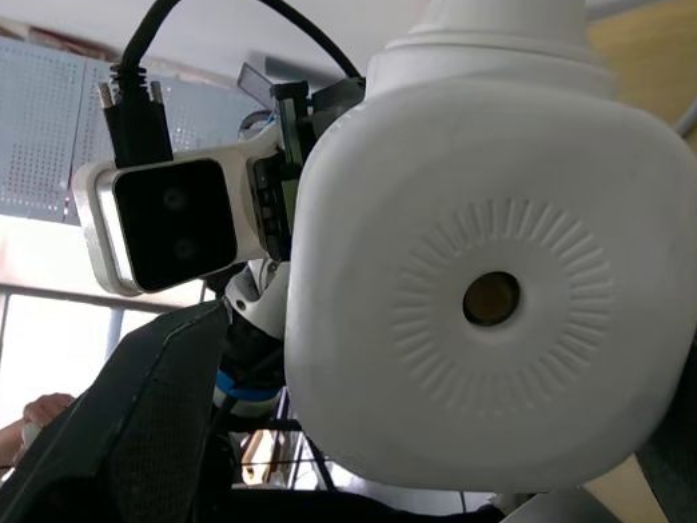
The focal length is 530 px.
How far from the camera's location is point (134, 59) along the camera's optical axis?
0.623 feet

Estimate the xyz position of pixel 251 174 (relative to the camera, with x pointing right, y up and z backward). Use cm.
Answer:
(-3.6, 3.3, -19.8)

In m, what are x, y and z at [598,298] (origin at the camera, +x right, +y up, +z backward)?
(0.035, -0.005, -0.071)

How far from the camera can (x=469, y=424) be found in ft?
0.25

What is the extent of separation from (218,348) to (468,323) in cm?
4.8

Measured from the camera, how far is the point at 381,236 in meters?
0.07

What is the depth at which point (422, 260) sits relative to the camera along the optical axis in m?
0.07

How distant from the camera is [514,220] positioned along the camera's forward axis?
7.0cm

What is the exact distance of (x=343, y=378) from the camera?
74 mm

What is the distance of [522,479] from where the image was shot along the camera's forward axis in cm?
7.9

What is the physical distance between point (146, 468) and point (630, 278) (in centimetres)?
6.8

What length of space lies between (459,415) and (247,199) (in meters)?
0.14

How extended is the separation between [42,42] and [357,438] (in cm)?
133.2

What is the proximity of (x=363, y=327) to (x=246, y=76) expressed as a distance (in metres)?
0.93

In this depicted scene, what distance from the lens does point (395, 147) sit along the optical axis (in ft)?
0.21

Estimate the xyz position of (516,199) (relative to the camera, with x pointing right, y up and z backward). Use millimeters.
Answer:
(22, 8, -68)

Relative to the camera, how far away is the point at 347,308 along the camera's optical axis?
0.07 meters
